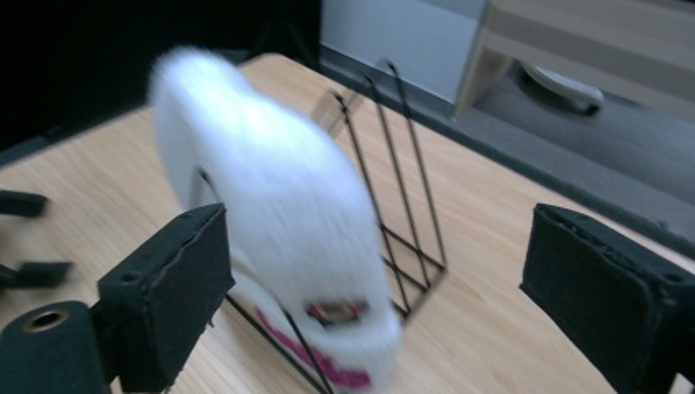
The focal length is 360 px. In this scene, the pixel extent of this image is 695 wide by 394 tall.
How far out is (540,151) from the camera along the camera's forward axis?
4.551 feet

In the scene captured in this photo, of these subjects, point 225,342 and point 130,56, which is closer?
point 225,342

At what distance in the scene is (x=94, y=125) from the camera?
135.3cm

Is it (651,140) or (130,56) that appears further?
(651,140)

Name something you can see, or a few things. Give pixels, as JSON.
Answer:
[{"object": "hat", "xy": [269, 222]}]

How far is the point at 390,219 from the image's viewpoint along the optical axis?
386 millimetres

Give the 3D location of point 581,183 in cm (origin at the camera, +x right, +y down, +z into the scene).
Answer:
(84.4, -4.9, 127.7)

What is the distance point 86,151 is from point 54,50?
3.281ft

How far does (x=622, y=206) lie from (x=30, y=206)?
152.5cm

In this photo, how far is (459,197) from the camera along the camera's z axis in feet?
1.36

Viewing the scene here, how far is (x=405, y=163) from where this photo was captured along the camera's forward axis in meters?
0.45

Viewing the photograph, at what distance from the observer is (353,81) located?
164.8 centimetres

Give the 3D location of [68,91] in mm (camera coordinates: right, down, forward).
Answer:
(-956, -361, 1211)

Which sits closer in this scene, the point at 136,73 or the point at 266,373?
the point at 266,373

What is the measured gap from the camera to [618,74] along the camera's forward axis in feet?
3.52

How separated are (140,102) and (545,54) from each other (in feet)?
5.03

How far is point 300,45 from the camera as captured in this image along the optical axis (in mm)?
1405

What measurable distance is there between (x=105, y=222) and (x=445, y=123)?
133.0 centimetres
